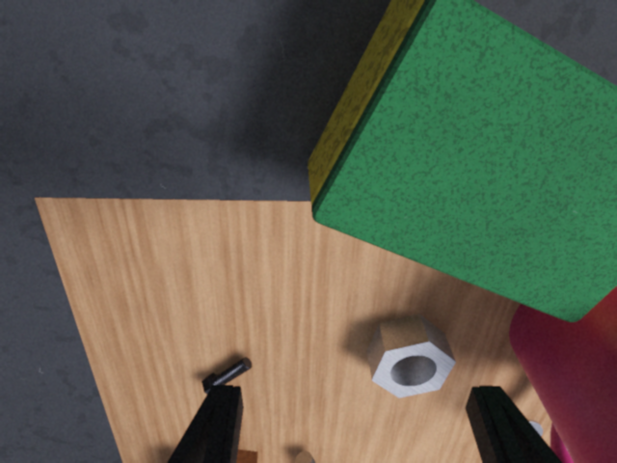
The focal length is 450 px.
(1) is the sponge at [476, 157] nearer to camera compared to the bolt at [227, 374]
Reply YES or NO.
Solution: YES
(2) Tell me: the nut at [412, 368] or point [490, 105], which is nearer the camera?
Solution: Point [490, 105], by the look of it.
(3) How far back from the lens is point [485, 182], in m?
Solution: Close to 0.124 m.
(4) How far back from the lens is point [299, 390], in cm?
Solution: It's roughly 22.8 cm from the lens.
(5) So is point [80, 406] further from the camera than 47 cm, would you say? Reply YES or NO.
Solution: NO
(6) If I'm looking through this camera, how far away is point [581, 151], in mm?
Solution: That's 120 mm.
